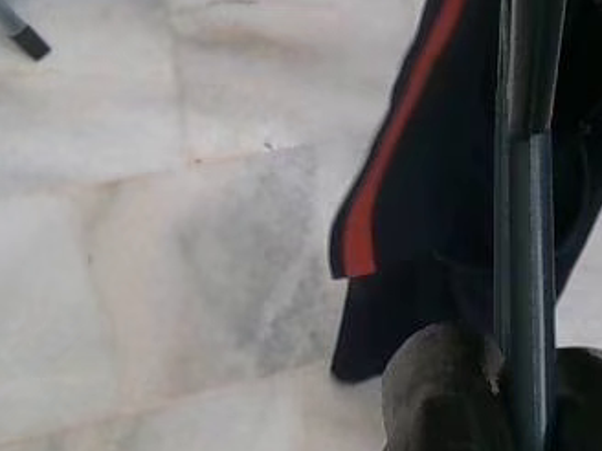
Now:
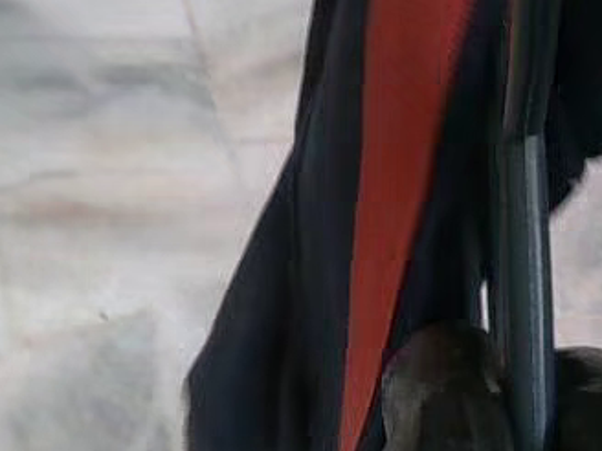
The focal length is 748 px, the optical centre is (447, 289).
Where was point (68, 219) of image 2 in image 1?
[242, 46]
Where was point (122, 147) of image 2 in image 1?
out of view
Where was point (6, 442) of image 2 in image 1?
[174, 253]
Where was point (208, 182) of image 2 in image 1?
[379, 22]
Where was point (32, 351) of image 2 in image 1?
[201, 171]
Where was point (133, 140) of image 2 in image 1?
out of view
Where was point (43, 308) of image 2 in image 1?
[213, 132]
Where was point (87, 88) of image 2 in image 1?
out of view
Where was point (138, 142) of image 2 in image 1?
out of view
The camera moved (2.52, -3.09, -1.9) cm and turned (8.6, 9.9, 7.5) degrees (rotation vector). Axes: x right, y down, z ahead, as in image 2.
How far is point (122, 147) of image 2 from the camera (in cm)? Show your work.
In image 1: out of view, so can't triangulate
Depth by eye ≈ 91.0 cm
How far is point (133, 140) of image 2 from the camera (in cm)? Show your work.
In image 1: out of view, so can't triangulate
Depth by eye ≈ 91.7 cm
